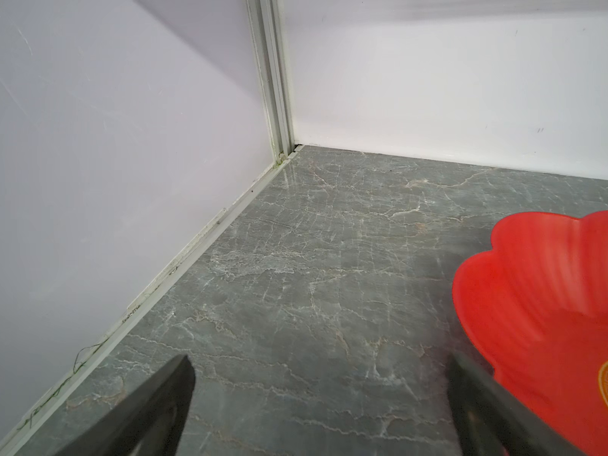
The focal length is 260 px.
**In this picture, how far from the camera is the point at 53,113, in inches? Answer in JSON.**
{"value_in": 8.5}

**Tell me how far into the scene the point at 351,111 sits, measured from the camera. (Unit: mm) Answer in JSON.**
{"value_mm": 430}

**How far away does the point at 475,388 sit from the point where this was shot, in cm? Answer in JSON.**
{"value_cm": 7.6}

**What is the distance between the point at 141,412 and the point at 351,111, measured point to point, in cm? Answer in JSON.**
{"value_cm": 44.4}

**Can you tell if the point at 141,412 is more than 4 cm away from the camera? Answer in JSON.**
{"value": true}

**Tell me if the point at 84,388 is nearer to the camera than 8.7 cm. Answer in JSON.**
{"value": false}

